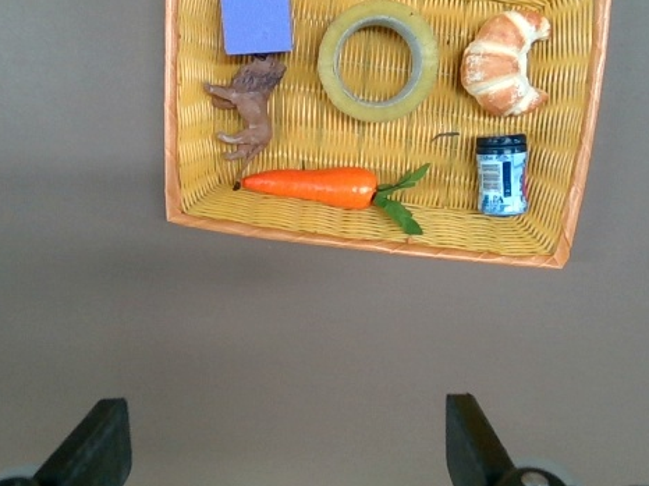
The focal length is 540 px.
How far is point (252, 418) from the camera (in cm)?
62.3
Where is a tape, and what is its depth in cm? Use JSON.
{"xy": [387, 14], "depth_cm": 48.8}
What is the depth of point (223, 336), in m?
0.605
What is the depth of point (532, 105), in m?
0.515
